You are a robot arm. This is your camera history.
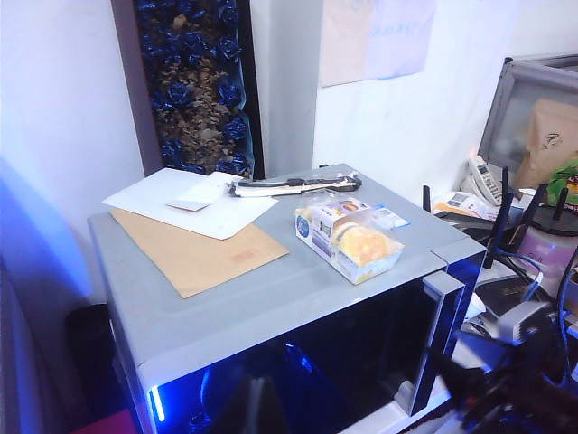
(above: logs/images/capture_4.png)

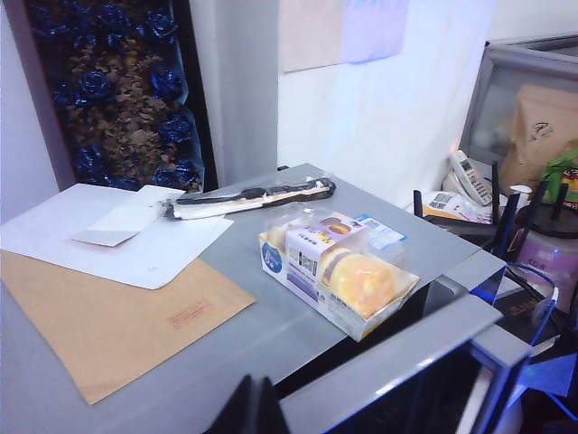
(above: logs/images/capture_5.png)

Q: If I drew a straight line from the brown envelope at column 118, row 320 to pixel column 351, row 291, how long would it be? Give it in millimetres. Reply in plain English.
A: Approximately 187 millimetres.
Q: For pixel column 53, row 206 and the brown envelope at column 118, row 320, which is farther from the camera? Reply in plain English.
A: That's pixel column 53, row 206.
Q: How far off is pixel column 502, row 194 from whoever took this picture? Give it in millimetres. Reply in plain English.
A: Approximately 1003 millimetres.
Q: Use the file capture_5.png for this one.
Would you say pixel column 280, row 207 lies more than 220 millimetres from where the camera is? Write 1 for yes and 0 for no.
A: 1
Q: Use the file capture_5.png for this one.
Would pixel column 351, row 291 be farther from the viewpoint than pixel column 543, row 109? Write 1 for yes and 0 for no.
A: 0
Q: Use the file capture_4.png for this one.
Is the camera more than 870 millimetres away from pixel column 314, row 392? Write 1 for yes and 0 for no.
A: 0
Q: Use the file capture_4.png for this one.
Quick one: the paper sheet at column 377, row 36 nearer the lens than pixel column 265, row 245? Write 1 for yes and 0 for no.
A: 0
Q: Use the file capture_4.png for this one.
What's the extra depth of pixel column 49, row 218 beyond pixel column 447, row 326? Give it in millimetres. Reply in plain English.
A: Pixel column 49, row 218 is 304 millimetres farther back.
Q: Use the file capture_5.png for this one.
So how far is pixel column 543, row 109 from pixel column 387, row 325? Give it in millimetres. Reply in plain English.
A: Best guess: 874 millimetres.
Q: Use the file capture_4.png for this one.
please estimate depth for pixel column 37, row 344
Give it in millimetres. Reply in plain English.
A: The camera is 913 millimetres from pixel column 37, row 344.
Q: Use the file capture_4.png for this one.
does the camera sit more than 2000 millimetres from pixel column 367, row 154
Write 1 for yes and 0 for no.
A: 0
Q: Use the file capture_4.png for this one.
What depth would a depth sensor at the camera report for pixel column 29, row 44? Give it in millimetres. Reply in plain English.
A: It's 679 millimetres away.
